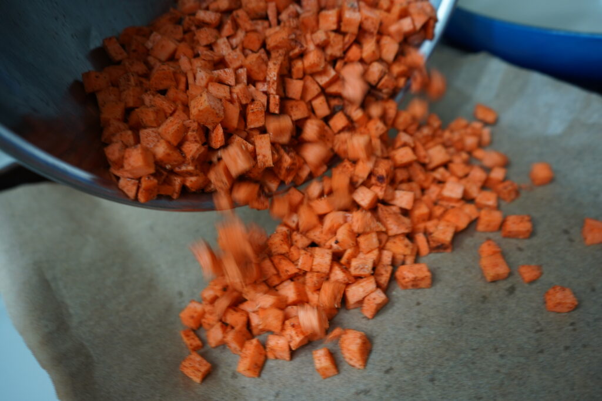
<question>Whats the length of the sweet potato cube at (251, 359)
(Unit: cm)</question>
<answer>Approx. 1.8 centimeters.</answer>
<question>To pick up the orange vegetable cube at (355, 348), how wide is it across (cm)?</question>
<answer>Approx. 1.4 centimeters.</answer>
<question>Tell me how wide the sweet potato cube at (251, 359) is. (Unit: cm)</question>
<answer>Approx. 1.2 centimeters.</answer>
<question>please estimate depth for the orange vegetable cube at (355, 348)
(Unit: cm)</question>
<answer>Approx. 30.4 centimeters.</answer>
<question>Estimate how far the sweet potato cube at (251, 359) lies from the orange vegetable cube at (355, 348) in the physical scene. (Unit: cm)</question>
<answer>Approx. 4.7 centimeters.</answer>
